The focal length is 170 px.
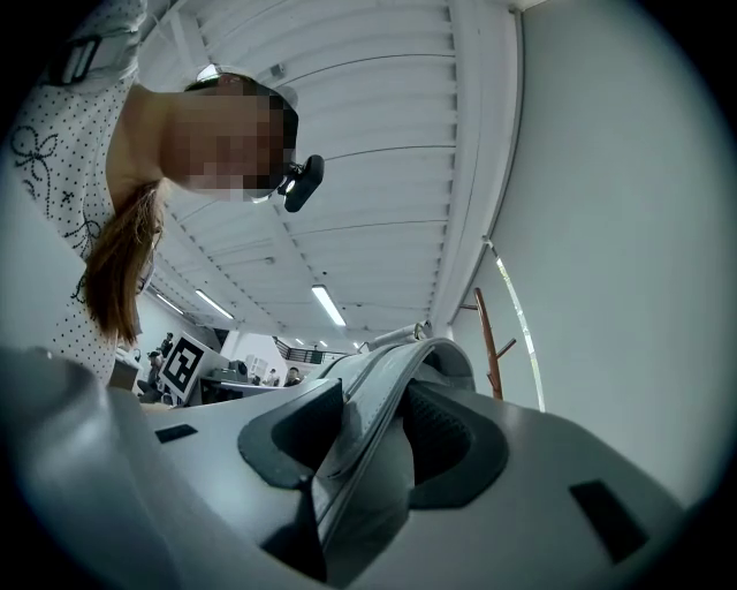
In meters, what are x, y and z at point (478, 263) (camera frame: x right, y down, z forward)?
(1.104, -0.320, 1.581)

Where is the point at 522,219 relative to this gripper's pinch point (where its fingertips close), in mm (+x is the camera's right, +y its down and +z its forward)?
(985, -536, 744)

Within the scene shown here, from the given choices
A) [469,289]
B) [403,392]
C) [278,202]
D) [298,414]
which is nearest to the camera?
[298,414]

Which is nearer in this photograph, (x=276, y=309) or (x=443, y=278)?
(x=443, y=278)

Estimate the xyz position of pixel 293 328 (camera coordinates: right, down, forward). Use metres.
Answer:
(-1.976, 0.884, 4.275)

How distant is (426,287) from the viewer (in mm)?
2538

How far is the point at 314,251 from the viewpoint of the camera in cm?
216.3

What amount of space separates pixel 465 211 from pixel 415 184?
508 mm

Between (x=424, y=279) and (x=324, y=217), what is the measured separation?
1.551m

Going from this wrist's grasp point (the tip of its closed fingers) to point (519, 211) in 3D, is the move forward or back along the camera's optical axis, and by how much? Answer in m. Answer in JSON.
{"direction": "forward", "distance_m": 0.755}

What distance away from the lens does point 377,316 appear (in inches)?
133.12

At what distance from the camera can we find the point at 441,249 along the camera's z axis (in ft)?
6.383

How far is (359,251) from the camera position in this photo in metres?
2.101

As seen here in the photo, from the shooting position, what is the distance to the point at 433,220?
1.661 m

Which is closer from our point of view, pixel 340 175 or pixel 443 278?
pixel 340 175

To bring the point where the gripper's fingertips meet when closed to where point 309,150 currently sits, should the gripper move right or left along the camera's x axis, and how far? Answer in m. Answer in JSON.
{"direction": "left", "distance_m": 0.505}

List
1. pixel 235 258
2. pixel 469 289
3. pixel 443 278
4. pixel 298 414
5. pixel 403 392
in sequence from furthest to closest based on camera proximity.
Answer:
pixel 235 258 > pixel 443 278 > pixel 469 289 > pixel 403 392 > pixel 298 414

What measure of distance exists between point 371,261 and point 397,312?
1.351m

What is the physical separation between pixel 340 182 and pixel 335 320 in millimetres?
2223

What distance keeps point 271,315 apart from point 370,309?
8.146ft

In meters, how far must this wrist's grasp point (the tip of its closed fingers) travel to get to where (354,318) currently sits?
3.478

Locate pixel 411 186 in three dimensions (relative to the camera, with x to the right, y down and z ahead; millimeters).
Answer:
(384, -985, 1404)

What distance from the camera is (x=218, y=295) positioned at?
3.398 metres

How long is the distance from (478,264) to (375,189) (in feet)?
4.097

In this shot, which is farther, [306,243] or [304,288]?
[304,288]

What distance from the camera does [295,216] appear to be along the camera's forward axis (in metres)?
1.747

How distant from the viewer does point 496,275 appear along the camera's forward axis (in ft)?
4.120
